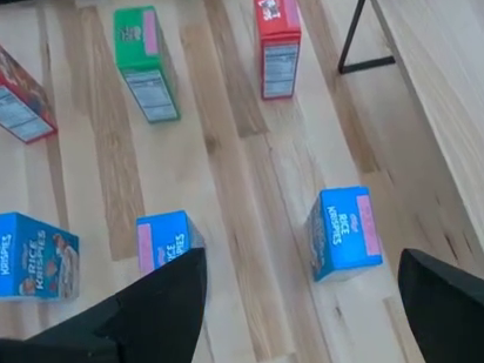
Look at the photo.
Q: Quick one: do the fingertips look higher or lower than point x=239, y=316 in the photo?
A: Higher
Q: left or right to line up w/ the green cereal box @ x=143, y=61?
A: Left
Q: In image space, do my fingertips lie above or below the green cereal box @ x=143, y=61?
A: Below
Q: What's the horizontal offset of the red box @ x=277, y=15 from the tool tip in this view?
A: 0.4cm left
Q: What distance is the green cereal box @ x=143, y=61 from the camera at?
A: 37.8cm
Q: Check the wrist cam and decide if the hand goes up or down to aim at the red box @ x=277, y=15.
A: Up
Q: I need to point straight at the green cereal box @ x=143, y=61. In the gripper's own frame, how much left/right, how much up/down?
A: 13.7cm left, then 5.3cm up
